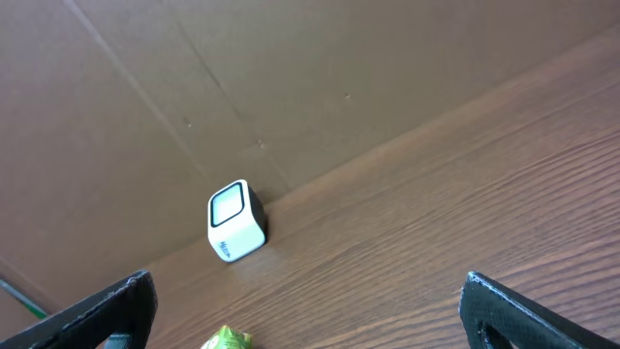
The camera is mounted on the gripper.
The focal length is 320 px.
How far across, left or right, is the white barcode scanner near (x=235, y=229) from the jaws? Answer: Estimate: 12.1 cm left.
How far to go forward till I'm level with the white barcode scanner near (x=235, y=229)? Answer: About 36.5 cm.
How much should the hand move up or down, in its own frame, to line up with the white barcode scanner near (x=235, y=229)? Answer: Move the gripper 23.1 cm down.
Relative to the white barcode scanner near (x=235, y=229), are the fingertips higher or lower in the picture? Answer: In the picture, the fingertips appear lower than the white barcode scanner near (x=235, y=229).
